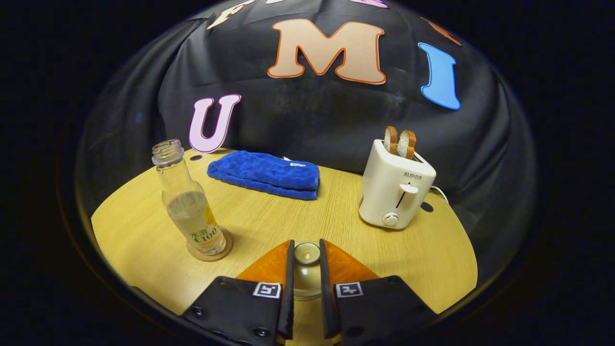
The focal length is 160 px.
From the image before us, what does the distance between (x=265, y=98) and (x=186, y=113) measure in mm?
438

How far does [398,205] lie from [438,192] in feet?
1.286

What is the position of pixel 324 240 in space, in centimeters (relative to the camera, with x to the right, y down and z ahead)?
(1.5, 6.9, 13.6)

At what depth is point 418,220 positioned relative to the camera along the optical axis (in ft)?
1.076

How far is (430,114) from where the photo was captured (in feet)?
1.144

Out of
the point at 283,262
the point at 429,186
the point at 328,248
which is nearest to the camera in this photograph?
the point at 283,262

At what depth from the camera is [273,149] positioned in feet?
1.973

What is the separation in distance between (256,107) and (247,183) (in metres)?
0.338

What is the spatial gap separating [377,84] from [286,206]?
498 millimetres

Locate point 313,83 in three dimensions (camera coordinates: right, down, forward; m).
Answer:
(0.019, -0.354, 0.426)

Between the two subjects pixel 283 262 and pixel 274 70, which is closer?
pixel 283 262

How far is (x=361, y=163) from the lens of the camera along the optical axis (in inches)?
20.94

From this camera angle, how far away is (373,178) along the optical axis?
296 millimetres

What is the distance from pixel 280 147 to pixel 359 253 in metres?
0.499

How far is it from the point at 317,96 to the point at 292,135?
189mm

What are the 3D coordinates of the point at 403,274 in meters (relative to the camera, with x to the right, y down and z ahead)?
(0.172, 0.198, 0.184)

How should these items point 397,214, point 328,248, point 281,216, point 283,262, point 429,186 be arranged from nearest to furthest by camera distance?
point 283,262
point 328,248
point 429,186
point 397,214
point 281,216

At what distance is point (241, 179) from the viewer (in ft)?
1.313

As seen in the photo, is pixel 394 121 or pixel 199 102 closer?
pixel 394 121

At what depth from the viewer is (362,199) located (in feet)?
1.140

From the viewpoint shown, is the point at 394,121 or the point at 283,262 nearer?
the point at 283,262

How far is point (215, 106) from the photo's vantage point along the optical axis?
0.515 metres

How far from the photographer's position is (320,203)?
380 mm
